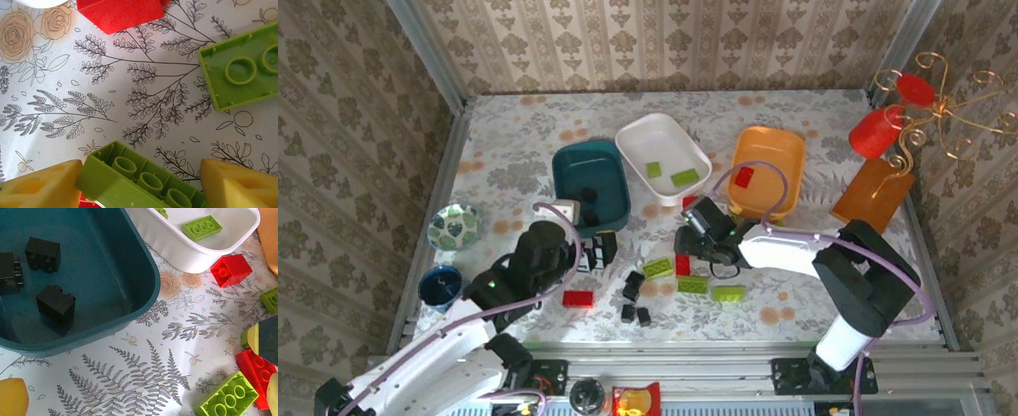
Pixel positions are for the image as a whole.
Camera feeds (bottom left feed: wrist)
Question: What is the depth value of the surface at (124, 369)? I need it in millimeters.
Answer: Looks like 255mm.

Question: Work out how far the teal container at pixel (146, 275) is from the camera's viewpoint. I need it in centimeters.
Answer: 24.9cm, roughly.

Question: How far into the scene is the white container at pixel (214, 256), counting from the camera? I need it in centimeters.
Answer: Depth: 28.4cm.

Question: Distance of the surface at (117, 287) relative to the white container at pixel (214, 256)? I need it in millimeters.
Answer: I'd say 122mm.

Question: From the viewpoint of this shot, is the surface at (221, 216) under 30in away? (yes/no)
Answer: yes

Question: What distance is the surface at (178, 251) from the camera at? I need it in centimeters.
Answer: Maybe 29.6cm.

